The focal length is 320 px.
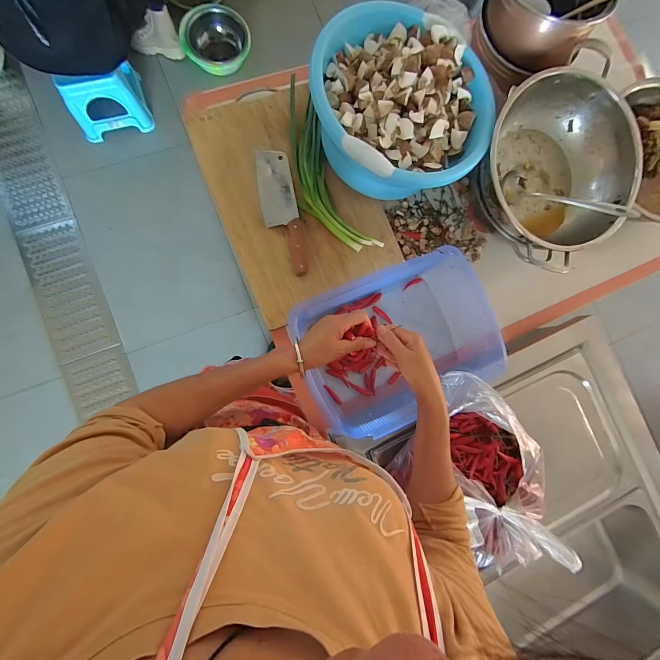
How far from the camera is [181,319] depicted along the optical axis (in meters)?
1.364

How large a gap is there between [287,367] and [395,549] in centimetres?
24.6

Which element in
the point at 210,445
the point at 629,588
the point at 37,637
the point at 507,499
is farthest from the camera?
the point at 629,588

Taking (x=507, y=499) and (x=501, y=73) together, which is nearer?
(x=507, y=499)

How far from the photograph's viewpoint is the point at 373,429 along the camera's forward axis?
0.597 m

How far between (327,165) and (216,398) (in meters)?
0.533

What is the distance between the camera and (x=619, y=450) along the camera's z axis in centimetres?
69.5

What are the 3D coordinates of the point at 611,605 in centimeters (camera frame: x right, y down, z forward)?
(71.5, 69.8, 80.9)

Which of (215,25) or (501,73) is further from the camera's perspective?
(215,25)

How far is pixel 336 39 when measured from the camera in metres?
0.567

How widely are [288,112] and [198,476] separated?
2.407 feet

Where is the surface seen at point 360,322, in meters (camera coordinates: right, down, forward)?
(0.044, -0.011, 0.455)

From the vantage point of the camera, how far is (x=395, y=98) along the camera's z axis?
553 mm

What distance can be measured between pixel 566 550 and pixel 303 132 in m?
0.861

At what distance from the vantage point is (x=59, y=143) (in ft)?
4.255

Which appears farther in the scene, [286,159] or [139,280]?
[139,280]

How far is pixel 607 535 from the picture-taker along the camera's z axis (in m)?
0.813

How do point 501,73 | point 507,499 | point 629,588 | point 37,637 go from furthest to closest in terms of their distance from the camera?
point 629,588 → point 501,73 → point 507,499 → point 37,637

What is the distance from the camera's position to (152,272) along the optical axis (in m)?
1.338

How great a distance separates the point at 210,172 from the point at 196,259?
792 millimetres

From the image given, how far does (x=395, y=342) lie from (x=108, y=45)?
1.343m

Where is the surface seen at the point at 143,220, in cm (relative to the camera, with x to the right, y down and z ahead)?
(-76.3, -45.0, 130.7)

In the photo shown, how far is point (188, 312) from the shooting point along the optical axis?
1373mm
